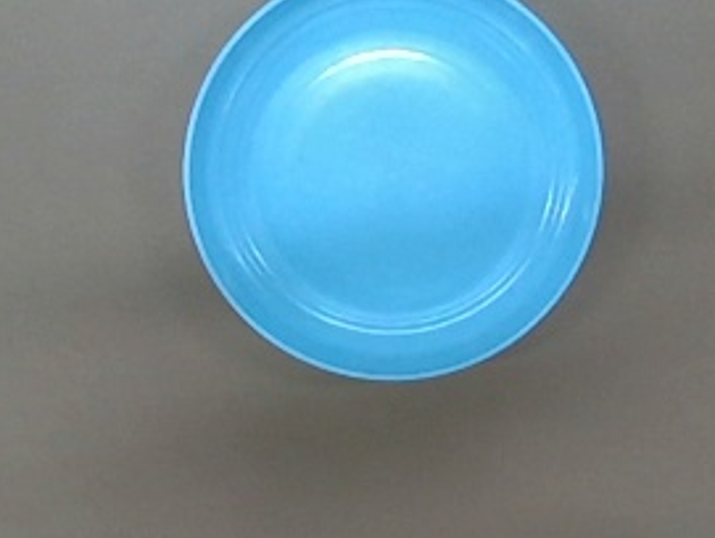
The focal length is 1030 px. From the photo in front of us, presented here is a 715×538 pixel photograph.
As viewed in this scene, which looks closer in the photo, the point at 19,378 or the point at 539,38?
the point at 539,38

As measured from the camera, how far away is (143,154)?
506 millimetres

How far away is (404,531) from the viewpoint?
1.803ft

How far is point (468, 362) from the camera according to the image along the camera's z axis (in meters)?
0.502

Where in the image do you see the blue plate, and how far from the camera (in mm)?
[394, 172], 504 mm

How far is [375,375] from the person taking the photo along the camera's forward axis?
0.506 m

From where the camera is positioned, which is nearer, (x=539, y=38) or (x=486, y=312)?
(x=539, y=38)

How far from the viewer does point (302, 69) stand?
491mm

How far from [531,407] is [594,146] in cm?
14.2

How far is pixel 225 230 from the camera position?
19.61 inches

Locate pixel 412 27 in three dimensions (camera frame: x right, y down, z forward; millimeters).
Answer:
(26, -113, 487)

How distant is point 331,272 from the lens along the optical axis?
51.4 cm

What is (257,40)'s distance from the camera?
47.5cm

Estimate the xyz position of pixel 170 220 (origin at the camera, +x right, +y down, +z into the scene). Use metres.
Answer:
(-0.094, -0.024, 0.513)

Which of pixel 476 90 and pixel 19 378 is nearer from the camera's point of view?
pixel 476 90

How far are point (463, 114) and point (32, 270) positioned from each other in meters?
0.229

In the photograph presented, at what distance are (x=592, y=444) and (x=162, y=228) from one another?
0.250m

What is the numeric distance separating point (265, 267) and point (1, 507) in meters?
0.201
